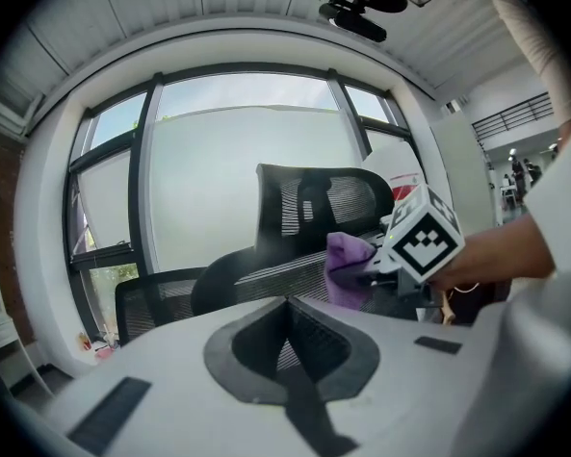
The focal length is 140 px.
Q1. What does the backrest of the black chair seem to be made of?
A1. Black mesh and plastic

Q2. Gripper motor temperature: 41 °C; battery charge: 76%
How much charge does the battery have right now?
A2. The battery charge is at 76%.

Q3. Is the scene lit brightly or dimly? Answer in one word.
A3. Brightly

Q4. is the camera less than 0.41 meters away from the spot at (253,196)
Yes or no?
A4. no

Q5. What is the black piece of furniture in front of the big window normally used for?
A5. Sitting on

